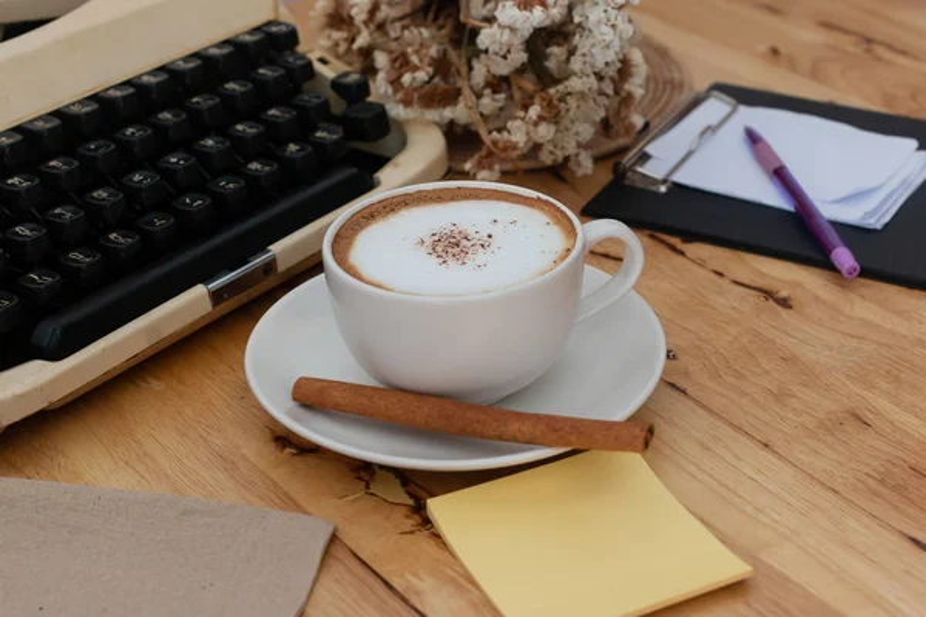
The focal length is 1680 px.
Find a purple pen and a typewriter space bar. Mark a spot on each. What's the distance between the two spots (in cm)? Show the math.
Purple pen: at (804, 205), depth ≈ 75.4 cm
Typewriter space bar: at (192, 266), depth ≈ 67.5 cm
Difference in the image plane ≈ 26.4 cm
Depth difference = 75.4 - 67.5 = 7.9 cm
Distance = √(difference in the image plane² + depth difference²) = √(26.4² + 7.9²) = 27.6 cm
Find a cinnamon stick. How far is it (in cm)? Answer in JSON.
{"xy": [473, 417], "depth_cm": 58.9}
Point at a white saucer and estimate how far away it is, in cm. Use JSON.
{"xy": [565, 387], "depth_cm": 62.6}
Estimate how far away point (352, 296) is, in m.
0.590
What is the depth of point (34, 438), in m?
0.638
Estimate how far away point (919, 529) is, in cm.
58.1
